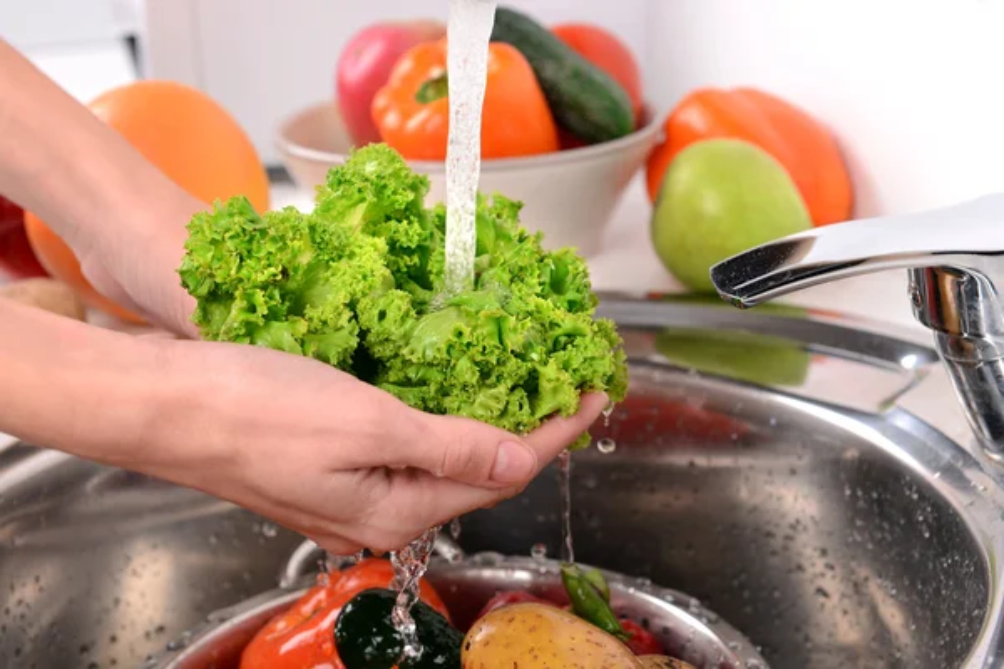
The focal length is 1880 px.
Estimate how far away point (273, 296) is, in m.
0.770
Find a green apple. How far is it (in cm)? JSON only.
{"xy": [722, 208], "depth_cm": 103.8}
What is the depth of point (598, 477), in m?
1.004
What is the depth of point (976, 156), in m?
1.000
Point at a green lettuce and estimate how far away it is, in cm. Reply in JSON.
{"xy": [394, 301], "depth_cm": 77.6}
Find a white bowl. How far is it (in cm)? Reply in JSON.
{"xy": [532, 179], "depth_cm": 108.9}
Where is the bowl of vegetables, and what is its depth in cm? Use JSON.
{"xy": [526, 117], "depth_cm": 109.9}
